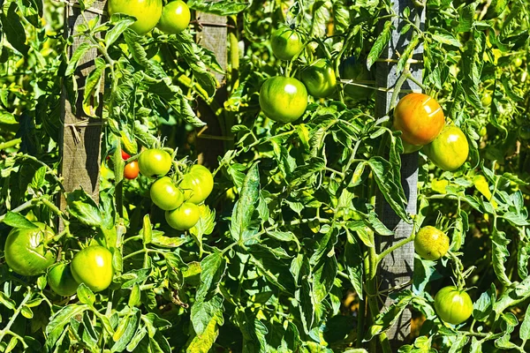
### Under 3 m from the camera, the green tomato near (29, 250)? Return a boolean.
True

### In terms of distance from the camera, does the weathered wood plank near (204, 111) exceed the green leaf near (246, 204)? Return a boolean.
True

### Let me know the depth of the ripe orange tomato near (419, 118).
~1.42 m

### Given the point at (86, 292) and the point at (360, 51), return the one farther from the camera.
The point at (360, 51)

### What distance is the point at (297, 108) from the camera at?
~1.49 m

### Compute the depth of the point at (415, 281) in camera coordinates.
~1.57 m

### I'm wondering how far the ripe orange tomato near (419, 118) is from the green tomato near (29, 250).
~0.54 m

